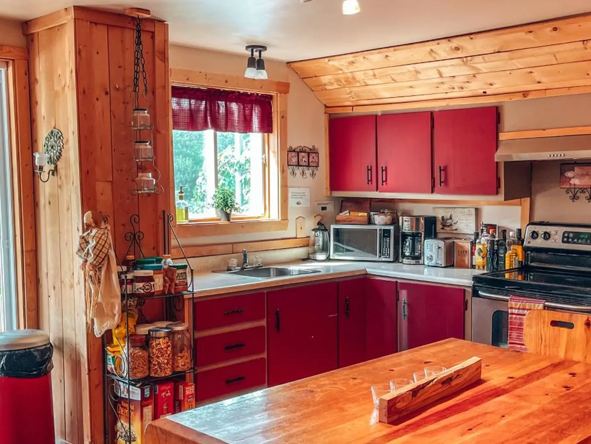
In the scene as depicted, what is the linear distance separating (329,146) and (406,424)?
3.73 metres

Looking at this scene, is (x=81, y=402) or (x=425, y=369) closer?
(x=425, y=369)

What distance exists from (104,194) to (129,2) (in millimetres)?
940

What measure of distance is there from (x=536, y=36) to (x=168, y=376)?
106 inches

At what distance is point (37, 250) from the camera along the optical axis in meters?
3.98

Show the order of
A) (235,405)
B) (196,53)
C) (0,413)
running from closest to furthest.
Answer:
(235,405) → (0,413) → (196,53)

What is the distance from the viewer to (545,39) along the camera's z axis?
152 inches

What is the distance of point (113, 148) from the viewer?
12.1 feet

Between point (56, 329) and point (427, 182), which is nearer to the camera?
point (56, 329)

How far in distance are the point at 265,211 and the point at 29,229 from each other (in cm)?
176

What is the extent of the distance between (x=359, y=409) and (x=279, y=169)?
322cm

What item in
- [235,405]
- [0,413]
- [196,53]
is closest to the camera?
[235,405]

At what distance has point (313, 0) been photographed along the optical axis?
9.91ft

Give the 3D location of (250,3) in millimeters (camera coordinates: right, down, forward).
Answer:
(-214, -1043, 3450)

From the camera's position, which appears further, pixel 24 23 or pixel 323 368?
pixel 323 368

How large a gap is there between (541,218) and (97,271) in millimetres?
2824

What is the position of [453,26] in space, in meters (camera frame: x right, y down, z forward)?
(0.88, -1.08, 3.94)

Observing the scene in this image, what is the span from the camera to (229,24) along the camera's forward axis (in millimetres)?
3945

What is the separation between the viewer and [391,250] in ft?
16.9

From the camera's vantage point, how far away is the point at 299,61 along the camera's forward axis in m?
5.13

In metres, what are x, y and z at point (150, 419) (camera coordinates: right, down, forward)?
(-0.73, 1.00, 3.58)

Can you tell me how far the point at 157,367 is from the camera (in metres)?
3.58

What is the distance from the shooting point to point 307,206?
17.8 ft
